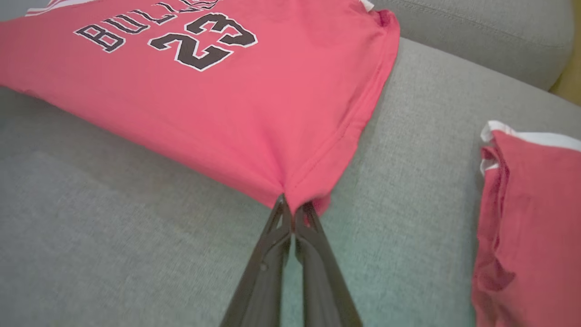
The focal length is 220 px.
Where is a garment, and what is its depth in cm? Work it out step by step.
Location: (234, 83)
Endpoints: (55, 105), (375, 105)
Size in pixels = 375 - 55 = 320 px
True size: about 26.2 cm
Distance from the camera = focal length * true size / size in pixels = 220 * 26.2 / 320 = 18.0 cm
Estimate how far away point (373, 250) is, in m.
0.16
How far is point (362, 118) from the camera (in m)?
0.18
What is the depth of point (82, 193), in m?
0.17
